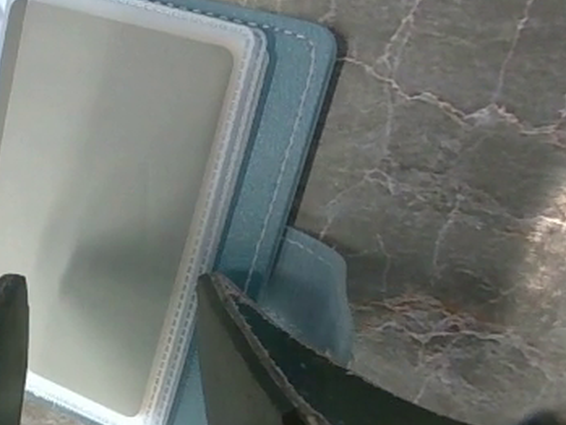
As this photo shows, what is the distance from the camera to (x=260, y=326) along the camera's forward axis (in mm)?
112

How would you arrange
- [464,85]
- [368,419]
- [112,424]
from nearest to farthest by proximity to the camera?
[368,419] < [464,85] < [112,424]

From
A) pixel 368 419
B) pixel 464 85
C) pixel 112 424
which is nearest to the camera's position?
pixel 368 419

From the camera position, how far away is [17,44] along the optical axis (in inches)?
6.13

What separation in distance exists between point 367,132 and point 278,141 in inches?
0.69

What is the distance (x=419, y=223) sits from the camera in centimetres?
14.7

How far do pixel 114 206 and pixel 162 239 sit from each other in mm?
14

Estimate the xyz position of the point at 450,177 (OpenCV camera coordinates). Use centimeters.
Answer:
(3.1, -0.7, 14.4)

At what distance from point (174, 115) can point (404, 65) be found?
0.154 ft

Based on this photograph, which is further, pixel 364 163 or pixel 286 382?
pixel 364 163

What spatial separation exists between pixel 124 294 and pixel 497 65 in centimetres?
8.9

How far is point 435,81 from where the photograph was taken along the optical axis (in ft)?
0.467

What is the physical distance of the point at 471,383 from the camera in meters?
0.149

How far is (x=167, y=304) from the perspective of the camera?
0.513 feet

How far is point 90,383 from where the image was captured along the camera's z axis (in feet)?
0.534

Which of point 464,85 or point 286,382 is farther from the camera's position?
point 464,85

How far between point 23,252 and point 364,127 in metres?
0.084

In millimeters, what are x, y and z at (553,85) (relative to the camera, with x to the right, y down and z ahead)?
(47, -23, 139)

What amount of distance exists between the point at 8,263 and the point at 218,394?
7.7 cm

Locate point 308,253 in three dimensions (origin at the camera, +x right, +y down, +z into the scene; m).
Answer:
(0.005, 0.009, 0.152)

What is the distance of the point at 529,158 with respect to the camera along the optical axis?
5.55 inches

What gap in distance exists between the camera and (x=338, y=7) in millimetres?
144
